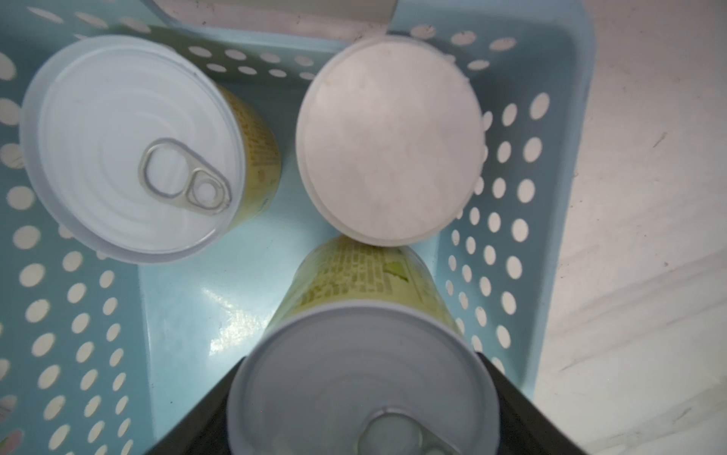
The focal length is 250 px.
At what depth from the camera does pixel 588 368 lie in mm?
209

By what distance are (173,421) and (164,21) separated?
0.735 ft

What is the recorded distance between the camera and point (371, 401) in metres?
0.067

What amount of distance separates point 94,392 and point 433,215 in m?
0.191

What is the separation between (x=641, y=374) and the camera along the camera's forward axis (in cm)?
21.5

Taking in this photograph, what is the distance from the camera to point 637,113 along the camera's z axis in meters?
0.173

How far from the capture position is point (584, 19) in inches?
3.10

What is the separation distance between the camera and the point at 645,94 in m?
0.171

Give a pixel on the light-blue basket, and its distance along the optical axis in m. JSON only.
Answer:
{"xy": [188, 300], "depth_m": 0.165}

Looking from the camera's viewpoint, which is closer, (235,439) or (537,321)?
(235,439)

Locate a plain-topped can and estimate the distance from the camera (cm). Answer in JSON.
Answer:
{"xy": [390, 137], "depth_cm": 8.5}

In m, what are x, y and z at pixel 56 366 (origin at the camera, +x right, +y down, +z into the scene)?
(-0.137, 0.061, 0.115)

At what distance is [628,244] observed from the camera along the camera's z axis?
0.191m

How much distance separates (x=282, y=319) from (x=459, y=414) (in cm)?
5.3

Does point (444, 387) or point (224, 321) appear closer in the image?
point (444, 387)

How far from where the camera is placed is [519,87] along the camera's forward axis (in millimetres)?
104

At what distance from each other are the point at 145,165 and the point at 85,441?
14.3cm

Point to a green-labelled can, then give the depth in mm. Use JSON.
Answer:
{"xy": [362, 378], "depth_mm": 66}

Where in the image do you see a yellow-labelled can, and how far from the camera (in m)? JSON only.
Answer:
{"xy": [133, 149], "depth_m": 0.092}

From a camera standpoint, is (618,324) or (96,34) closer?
(96,34)

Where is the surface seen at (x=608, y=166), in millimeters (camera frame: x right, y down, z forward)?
(175, -36, 178)
